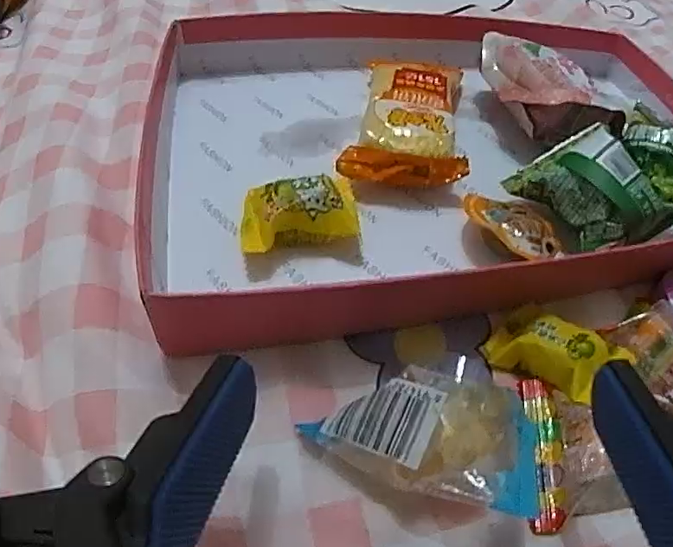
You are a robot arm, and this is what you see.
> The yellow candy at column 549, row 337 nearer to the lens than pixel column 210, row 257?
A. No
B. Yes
B
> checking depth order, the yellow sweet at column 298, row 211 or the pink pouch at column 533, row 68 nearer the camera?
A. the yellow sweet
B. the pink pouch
A
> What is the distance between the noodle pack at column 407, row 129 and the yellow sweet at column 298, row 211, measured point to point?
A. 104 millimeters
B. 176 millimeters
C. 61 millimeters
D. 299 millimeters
C
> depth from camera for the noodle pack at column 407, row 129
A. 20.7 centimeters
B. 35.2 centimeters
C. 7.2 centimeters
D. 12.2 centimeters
A
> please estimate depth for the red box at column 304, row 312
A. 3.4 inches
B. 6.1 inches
B
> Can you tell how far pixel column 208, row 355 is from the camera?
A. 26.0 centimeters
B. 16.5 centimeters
B
